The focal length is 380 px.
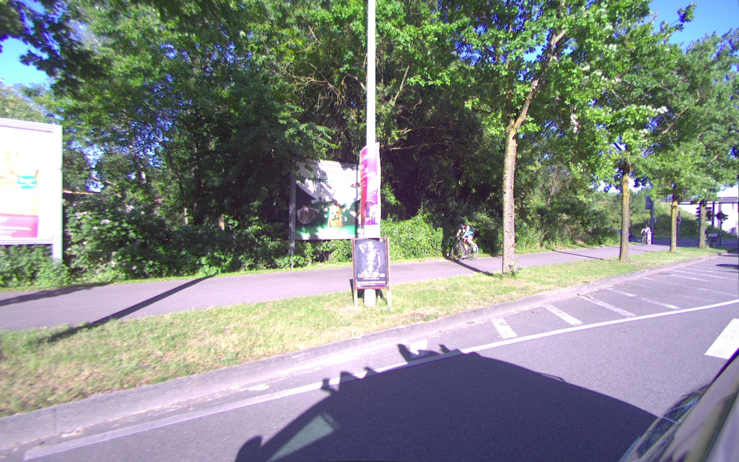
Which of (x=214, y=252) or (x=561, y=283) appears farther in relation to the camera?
(x=214, y=252)

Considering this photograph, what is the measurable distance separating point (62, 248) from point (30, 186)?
1.73m

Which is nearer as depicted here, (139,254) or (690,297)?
(690,297)

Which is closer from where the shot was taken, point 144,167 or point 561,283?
point 561,283

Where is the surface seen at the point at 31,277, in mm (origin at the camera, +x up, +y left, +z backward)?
(-1212, 8326, -9562)

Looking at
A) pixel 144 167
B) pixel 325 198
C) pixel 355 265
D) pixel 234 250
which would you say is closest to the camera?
pixel 355 265

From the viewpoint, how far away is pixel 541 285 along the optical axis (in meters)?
9.09

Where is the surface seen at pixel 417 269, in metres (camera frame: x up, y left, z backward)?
(-1.27, -1.64, -11.83)

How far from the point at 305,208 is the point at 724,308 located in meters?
11.2

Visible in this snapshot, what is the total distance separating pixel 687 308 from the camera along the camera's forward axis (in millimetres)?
7244

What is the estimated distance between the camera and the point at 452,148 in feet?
61.3

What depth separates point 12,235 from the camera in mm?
9048

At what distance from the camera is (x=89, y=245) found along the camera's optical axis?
965cm

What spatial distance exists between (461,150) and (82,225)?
46.3 feet

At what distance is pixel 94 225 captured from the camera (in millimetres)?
9501

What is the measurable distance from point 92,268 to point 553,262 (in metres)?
15.0

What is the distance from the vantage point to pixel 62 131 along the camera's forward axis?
37.1ft

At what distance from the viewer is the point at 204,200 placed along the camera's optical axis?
524 inches

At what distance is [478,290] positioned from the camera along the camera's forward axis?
8.21 m

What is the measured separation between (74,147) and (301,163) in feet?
25.8

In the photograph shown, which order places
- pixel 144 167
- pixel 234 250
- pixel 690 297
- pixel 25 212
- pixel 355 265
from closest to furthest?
pixel 355 265 < pixel 690 297 < pixel 25 212 < pixel 234 250 < pixel 144 167

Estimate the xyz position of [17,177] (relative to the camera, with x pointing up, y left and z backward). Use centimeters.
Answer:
(113, 823, -907)

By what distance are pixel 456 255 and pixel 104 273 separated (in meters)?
12.5
